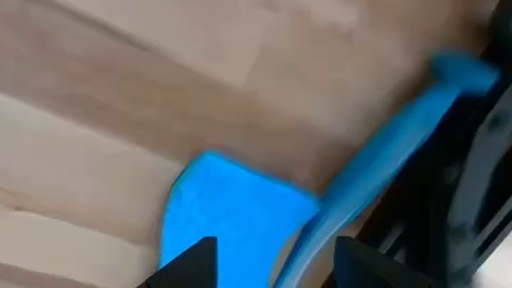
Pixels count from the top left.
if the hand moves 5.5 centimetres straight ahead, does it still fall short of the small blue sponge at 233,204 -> Yes
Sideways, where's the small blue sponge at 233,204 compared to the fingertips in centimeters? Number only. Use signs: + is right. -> -1.9
